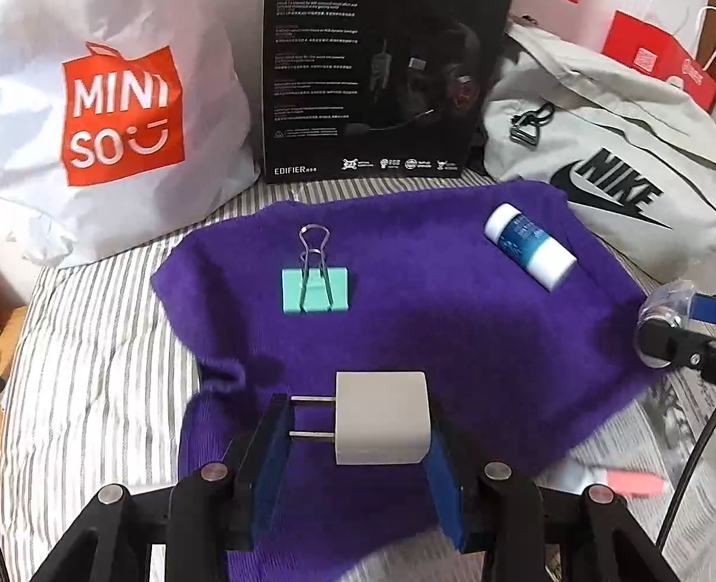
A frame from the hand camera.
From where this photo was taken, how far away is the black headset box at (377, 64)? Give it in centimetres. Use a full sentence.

The black headset box at (377, 64) lies at roughly 25.3 centimetres from the camera.

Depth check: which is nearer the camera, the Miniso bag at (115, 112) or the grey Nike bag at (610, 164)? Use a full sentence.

Of the Miniso bag at (115, 112) and the grey Nike bag at (610, 164), the lower depth value goes to the Miniso bag.

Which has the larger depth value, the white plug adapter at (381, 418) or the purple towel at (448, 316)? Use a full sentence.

Comparing the purple towel at (448, 316) and the white plug adapter at (381, 418), the more distant object is the purple towel.

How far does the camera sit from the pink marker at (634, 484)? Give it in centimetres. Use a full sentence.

The z-distance from the camera to the pink marker at (634, 484) is 15.3 centimetres.

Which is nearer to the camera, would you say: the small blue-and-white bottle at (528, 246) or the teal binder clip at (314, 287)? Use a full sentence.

Between the small blue-and-white bottle at (528, 246) and the teal binder clip at (314, 287), the one more in the foreground is the teal binder clip.

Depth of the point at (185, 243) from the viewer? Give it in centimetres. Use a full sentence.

Relative to the camera, the point at (185, 243) sits at a depth of 21.2 centimetres.

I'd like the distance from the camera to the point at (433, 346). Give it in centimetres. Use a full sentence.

Looking through the camera, the point at (433, 346) is about 21.9 centimetres away.

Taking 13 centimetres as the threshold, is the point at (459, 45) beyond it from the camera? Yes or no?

yes

